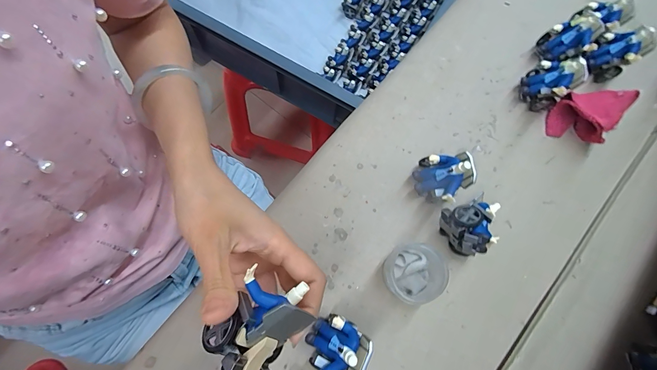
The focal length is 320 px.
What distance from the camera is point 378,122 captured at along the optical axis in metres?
0.375

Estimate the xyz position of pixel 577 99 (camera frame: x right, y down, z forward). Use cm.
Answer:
(29.6, -10.2, 38.2)

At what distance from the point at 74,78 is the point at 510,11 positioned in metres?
0.508

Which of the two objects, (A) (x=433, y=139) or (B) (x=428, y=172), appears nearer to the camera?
(B) (x=428, y=172)

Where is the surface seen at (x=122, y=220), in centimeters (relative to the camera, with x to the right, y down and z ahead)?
(-18.6, 3.2, 28.9)

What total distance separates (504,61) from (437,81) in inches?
3.67

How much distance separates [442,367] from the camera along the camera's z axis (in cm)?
30.8

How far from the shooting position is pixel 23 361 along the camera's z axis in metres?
1.069

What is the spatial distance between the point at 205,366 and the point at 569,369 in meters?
0.335

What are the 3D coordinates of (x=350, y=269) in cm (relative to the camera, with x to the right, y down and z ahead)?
(2.3, 8.5, 32.5)

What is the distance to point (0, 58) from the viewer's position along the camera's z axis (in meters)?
0.157

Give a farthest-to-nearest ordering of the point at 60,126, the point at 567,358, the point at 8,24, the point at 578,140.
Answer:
the point at 578,140
the point at 567,358
the point at 60,126
the point at 8,24

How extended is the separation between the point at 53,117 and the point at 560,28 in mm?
514

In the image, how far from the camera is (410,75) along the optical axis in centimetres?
40.1

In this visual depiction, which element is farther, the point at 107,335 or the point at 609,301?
the point at 107,335

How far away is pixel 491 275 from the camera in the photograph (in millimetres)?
334

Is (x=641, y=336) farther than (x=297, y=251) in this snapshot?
Yes

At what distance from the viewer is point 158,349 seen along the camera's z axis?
0.972 feet

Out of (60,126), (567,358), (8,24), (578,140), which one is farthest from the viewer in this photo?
(578,140)

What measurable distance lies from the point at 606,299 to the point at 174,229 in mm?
449

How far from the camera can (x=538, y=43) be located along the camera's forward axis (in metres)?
0.421

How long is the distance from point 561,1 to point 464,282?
41.5 cm

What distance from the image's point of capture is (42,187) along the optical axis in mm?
201
